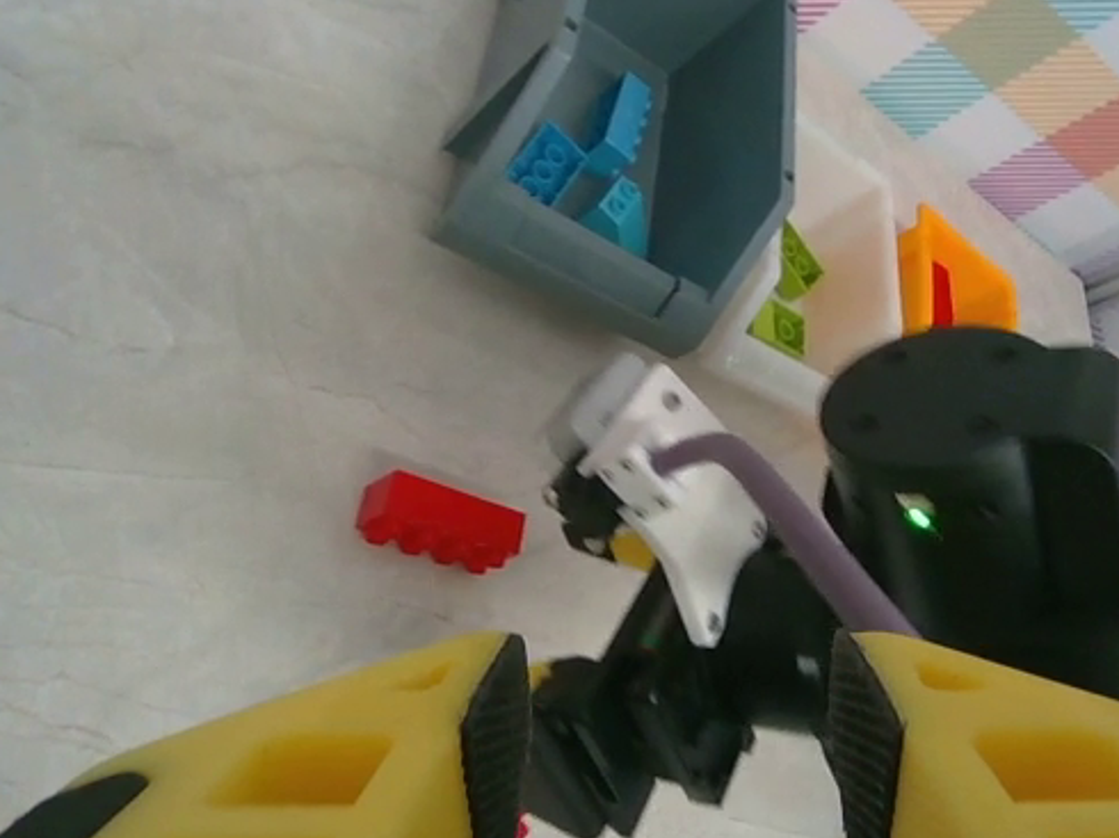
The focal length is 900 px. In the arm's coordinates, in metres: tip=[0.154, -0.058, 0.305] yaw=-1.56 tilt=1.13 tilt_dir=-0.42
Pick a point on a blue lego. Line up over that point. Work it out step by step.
Blue lego: at (546, 165)
Going straight down, the gripper lands at: (72, 790)
Gap right in the image: about 0.134 m
Gap up in the image: about 0.307 m
Image right, in the arm's axes = (cos(yaw), sin(yaw)) = (cos(-1.56), sin(-1.56)) = (0.011, -1.000)
Image up, in the arm's axes = (-sin(yaw), cos(yaw)) = (1.000, 0.011)
Move = gap right * image right + gap up * image up = 0.134 * (0.011, -1.000) + 0.307 * (1.000, 0.011) = (0.308, -0.131) m
Target = tip + move = (0.154, -0.058) + (0.308, -0.131) = (0.462, -0.189) m
Distance to move = sqrt(0.308^2 + (-0.131)^2) = 0.335 m
Lined up to begin with (within 0.02 m)? 0.335 >= 0.02, so no
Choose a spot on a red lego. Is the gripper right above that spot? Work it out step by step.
Red lego: at (405, 510)
Going straight down, the gripper lands at: (72, 790)
Gap right in the image: about 0.083 m
Gap up in the image: about 0.102 m
Image right, in the arm's axes = (cos(yaw), sin(yaw)) = (cos(-1.56), sin(-1.56)) = (0.011, -1.000)
Image up, in the arm's axes = (-sin(yaw), cos(yaw)) = (1.000, 0.011)
Move = gap right * image right + gap up * image up = 0.083 * (0.011, -1.000) + 0.102 * (1.000, 0.011) = (0.103, -0.082) m
Target = tip + move = (0.154, -0.058) + (0.103, -0.082) = (0.257, -0.140) m
Distance to move = sqrt(0.103^2 + (-0.082)^2) = 0.132 m
Lined up (within 0.02 m)? 0.132 >= 0.02, so no
